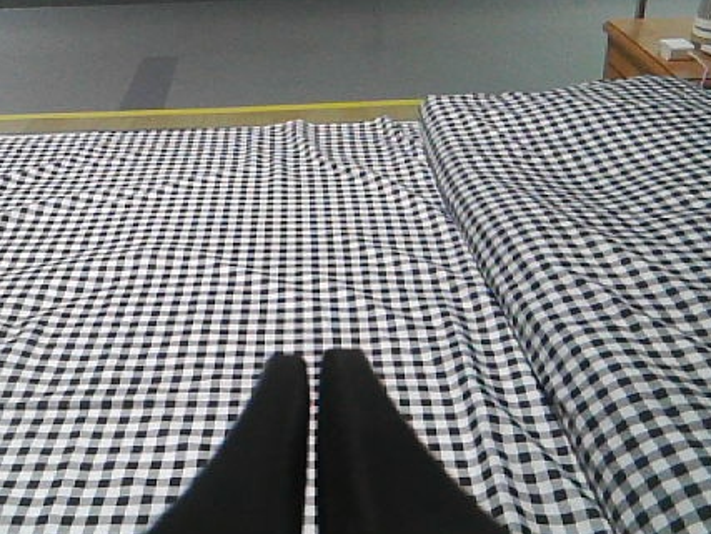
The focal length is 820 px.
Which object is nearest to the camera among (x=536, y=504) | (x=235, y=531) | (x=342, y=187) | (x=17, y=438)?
(x=235, y=531)

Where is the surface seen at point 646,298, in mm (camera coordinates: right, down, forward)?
(296, 31, 865)

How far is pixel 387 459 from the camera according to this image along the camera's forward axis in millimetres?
88

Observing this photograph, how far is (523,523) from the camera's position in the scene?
2.288ft

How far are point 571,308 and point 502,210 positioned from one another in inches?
8.93

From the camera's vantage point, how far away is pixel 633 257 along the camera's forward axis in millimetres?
914

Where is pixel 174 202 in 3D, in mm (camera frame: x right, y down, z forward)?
(-270, -96, 1209)

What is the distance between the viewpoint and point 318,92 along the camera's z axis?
328.0cm

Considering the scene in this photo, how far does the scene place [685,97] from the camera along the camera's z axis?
4.278 feet

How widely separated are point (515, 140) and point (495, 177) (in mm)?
132

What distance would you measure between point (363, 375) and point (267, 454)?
2.2cm

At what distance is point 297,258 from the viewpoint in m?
1.061

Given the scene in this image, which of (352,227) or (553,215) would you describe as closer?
(553,215)

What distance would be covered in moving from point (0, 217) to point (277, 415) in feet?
3.909

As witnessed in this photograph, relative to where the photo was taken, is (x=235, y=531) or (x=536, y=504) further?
(x=536, y=504)

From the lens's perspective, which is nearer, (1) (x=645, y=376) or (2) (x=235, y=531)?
(2) (x=235, y=531)

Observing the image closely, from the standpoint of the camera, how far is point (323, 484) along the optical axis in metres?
0.110

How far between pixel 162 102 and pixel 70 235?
7.170 ft

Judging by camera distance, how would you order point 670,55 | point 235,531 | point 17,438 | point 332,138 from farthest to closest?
point 670,55 → point 332,138 → point 17,438 → point 235,531

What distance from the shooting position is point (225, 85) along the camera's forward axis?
3.372m

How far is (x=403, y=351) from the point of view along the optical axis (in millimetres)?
893

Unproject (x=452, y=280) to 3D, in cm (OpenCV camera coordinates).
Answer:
(11.7, 1.6, 101.1)

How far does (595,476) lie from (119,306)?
0.555 metres
